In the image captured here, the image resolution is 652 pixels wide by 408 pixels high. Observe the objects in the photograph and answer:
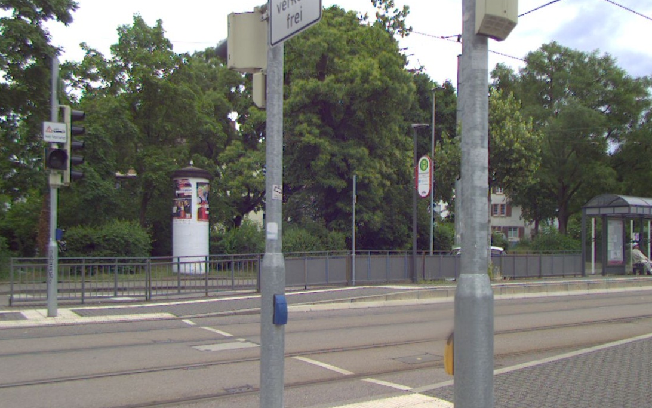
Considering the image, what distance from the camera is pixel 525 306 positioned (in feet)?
42.2

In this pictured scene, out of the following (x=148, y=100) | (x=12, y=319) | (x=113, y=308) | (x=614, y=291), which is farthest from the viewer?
(x=148, y=100)

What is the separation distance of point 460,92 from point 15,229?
32211mm

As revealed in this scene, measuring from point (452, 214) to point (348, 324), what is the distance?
7632mm

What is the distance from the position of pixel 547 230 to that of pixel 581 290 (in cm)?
2170

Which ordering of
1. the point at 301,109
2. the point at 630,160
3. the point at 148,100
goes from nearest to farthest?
the point at 301,109, the point at 148,100, the point at 630,160

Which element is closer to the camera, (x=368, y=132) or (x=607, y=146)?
(x=368, y=132)

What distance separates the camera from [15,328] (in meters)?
8.85

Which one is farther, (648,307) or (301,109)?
(301,109)

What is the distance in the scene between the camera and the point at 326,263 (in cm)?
1612

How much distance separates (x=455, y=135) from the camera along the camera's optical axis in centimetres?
238

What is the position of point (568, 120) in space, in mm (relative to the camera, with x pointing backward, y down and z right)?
(-35588, -4708, 14299)

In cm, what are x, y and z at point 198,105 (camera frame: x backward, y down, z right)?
(-3222, -517, -698)

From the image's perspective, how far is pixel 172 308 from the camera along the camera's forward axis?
1107 cm

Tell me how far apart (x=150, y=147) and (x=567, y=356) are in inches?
960

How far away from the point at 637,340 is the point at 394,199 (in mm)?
22206

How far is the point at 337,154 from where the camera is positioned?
25.6m

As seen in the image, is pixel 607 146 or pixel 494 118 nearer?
pixel 494 118

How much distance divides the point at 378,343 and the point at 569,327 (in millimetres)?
3637

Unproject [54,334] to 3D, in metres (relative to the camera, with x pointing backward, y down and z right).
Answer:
(-8.38, 1.83, -3.98)

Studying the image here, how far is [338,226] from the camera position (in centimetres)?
2673

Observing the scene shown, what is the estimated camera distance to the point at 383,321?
33.3 ft

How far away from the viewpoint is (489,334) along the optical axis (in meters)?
8.88
